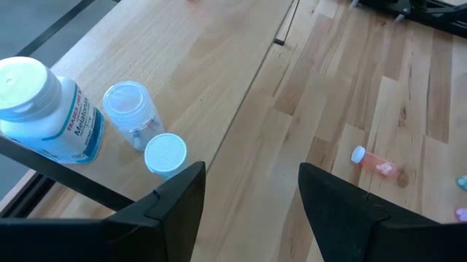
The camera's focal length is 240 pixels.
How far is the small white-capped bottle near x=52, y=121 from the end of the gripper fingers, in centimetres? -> 13.7 cm
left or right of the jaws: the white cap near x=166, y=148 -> Left
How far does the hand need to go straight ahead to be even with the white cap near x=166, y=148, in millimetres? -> 40 mm
